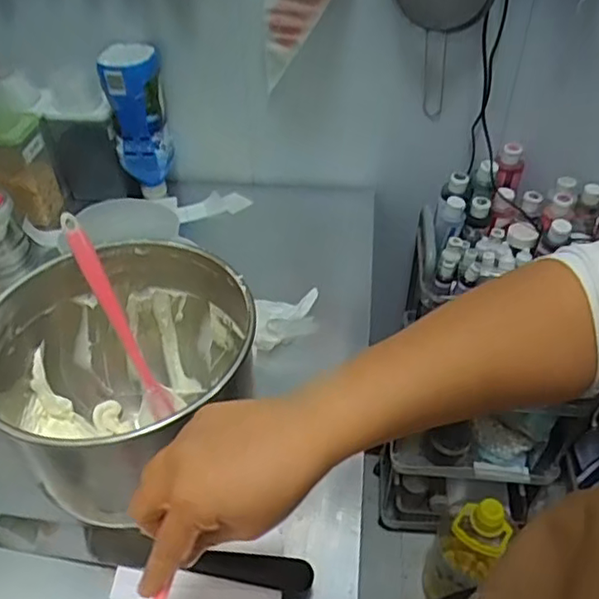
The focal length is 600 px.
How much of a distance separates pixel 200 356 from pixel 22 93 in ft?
1.978

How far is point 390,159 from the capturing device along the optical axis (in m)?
1.125

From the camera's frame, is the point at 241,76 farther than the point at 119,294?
Yes

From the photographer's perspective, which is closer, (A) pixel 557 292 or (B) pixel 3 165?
(A) pixel 557 292

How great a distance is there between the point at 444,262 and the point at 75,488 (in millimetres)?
615

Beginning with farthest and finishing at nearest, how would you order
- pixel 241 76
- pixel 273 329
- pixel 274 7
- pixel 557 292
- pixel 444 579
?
pixel 444 579 > pixel 241 76 > pixel 274 7 > pixel 273 329 > pixel 557 292

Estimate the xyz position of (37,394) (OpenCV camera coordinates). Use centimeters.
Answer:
(-25.7, 9.3, 58.6)

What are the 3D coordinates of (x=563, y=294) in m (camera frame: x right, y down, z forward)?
(0.154, -0.003, 0.348)

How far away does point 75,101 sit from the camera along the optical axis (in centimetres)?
96.9

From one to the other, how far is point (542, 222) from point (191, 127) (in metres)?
0.666

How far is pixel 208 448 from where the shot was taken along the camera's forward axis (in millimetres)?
340

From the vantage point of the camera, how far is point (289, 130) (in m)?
1.092

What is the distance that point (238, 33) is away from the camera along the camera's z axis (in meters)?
0.937

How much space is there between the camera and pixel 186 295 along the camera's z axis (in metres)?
0.617

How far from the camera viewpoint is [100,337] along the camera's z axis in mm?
639

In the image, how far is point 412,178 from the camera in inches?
45.80

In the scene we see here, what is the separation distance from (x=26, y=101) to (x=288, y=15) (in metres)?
0.441

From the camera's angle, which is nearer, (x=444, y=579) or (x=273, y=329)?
(x=273, y=329)

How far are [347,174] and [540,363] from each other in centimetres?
88.4

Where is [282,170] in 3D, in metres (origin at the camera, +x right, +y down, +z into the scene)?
(-0.034, -0.259, 1.205)

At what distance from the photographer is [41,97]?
98.1 cm

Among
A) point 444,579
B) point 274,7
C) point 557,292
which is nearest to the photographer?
point 557,292

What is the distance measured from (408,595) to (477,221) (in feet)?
2.975
